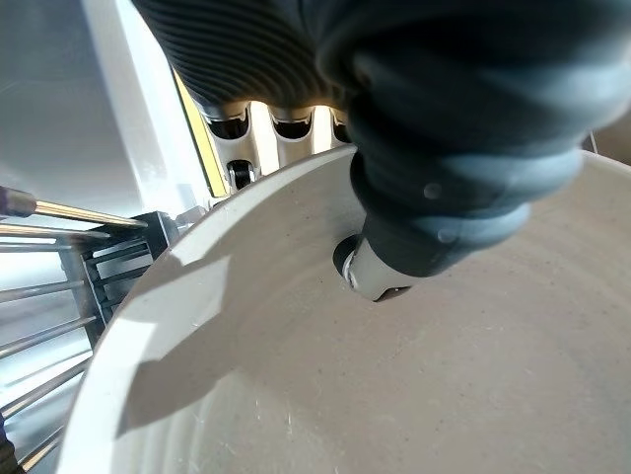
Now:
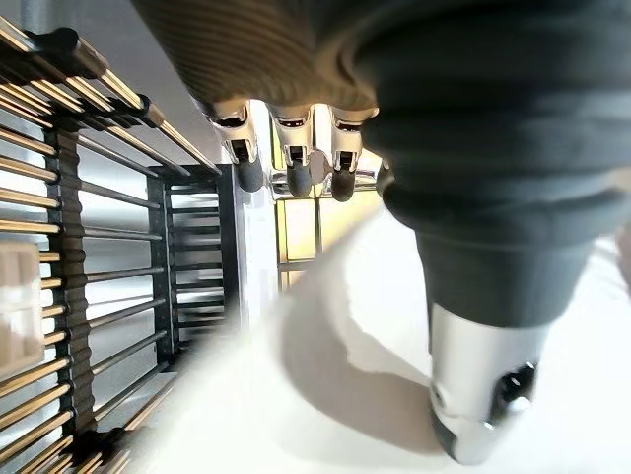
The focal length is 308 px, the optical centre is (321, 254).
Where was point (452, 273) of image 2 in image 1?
on the gripper
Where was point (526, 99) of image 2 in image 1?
on the gripper
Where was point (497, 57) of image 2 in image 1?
on the gripper
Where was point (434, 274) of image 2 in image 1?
on the gripper
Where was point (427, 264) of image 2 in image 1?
on the gripper
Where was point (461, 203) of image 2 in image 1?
on the gripper
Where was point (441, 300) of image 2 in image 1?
on the gripper
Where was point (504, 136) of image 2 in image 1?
on the gripper
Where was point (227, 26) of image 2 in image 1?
on the gripper
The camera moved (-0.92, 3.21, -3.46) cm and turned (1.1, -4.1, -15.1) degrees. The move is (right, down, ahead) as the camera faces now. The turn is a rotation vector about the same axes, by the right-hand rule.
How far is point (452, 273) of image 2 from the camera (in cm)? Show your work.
Same point in image 1: it moves with the camera, so can't triangulate
Depth ≈ 6.6 cm
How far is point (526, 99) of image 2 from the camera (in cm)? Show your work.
Same point in image 1: it moves with the camera, so can't triangulate
Depth ≈ 4.4 cm
